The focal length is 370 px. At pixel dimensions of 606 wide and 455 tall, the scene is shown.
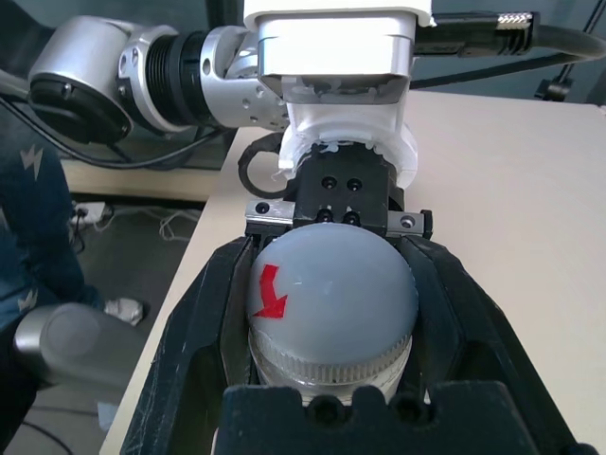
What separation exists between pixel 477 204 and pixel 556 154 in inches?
7.97

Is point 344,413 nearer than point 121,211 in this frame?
Yes

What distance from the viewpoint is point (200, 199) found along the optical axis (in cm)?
148.1

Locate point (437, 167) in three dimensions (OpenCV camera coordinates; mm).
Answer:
(196, -83, 519)

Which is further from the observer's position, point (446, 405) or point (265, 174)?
point (265, 174)

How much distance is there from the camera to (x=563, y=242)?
1.366 feet

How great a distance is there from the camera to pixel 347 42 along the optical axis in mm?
123

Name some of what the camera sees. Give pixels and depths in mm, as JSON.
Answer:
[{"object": "cap", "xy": [327, 302], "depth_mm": 99}]

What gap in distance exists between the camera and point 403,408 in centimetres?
6.3

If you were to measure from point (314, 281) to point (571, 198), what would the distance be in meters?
0.512

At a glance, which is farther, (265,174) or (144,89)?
(265,174)

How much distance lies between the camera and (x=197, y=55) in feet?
0.857

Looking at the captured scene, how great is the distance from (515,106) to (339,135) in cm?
64.8

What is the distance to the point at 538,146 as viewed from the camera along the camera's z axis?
1.872 ft

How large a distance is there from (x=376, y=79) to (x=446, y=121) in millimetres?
553

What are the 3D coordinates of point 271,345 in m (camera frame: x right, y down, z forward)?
(-0.007, 0.031, 0.097)

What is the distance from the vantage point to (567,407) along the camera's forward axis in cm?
28.7

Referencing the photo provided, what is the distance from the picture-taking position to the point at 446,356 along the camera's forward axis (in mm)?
84
